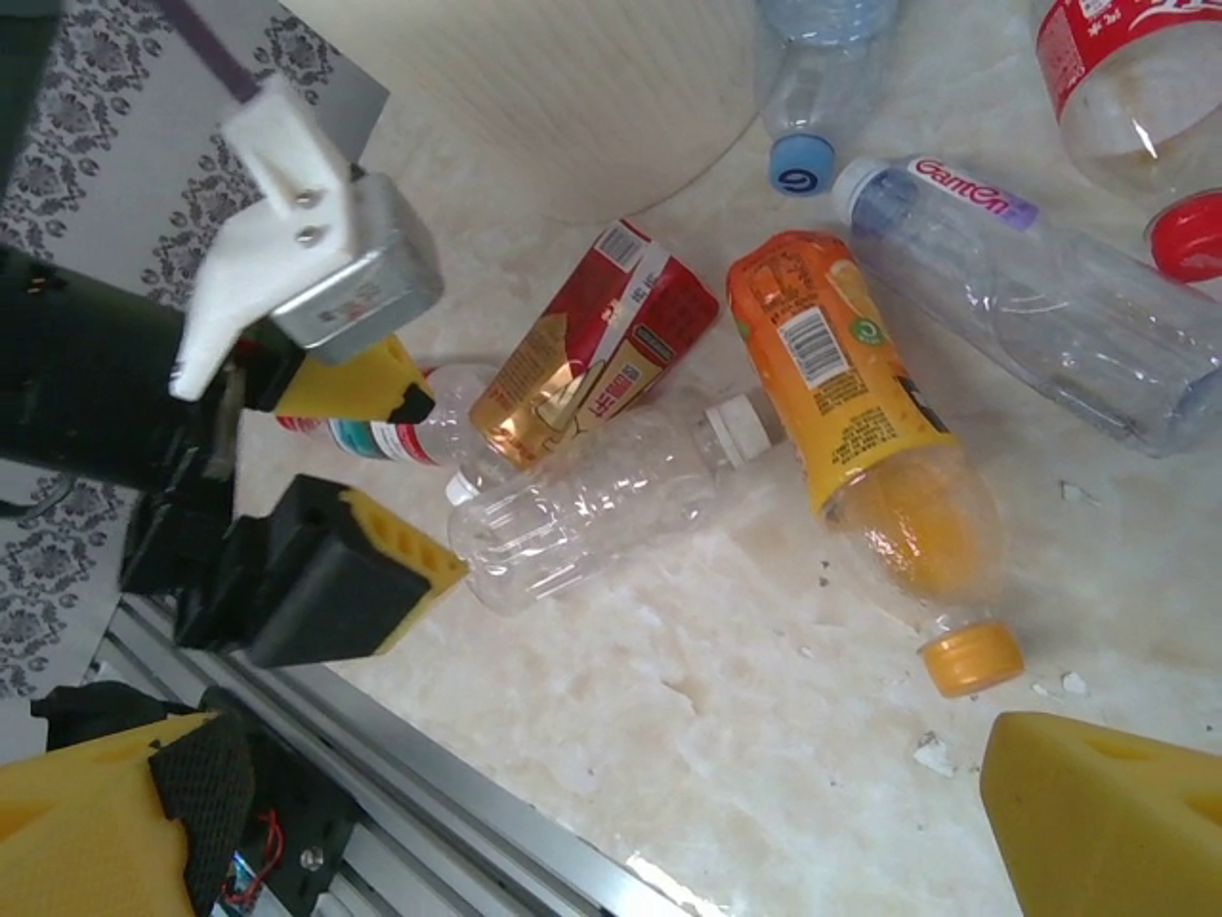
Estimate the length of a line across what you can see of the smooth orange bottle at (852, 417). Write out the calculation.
Real span ~ 19.7 cm
Endpoints: (757, 252), (1004, 678)
Apparent span = sqrt((1004 - 757)**2 + (678 - 252)**2) = 492 px
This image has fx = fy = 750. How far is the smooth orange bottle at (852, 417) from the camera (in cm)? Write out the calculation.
Depth = focal length * real span / apparent span = 750 * 19.7 / 492 = 30.0 cm
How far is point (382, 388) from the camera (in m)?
0.30
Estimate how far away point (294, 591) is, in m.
0.21
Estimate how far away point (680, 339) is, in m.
0.40
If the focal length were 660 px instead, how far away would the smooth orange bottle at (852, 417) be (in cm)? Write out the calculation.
Depth = focal length * real span / apparent span = 660 * 19.7 / 492 = 26.4 cm
